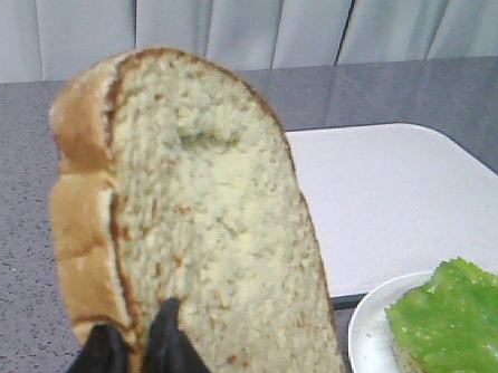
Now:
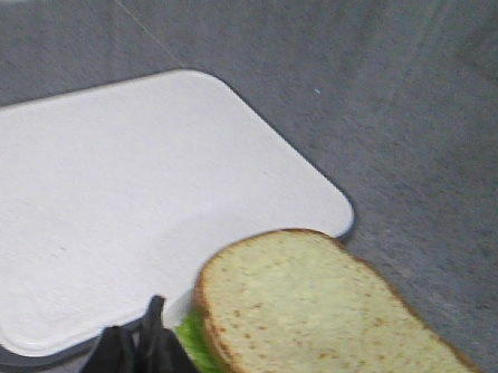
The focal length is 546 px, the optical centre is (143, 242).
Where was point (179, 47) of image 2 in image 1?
[399, 108]
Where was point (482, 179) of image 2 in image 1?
out of view
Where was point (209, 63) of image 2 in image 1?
[430, 121]
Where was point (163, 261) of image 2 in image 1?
[380, 260]
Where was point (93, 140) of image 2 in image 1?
[315, 165]
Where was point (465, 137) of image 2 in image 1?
out of view
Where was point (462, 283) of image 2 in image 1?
out of view
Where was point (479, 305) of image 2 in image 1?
out of view
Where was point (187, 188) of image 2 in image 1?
[406, 209]
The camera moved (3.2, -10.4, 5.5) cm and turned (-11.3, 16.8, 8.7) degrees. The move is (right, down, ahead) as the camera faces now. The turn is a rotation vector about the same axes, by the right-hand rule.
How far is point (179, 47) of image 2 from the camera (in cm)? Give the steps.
Same point in image 1: (399, 108)
Lens distortion: small
With the camera's turn undone = (399, 108) rotated by (11.3, -16.8, -8.7) degrees = (204, -23)
Disparity in y = -23 − 47 = -70 px
Pixels from centre = -23 − 242 = -265 px
Depth = (focal length × move down − pixels from centre × move ahead) ÷ disparity = (546 × (-10.4) − (-265) × 5.5) ÷ (-70) = (-5678.4 − (-1457.5)) ÷ (-70) = -4220.9 ÷ (-70) = 60.3 cm
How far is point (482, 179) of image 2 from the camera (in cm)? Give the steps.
Same point in image 1: out of view, so can't triangulate
Depth ≈ 50.5 cm
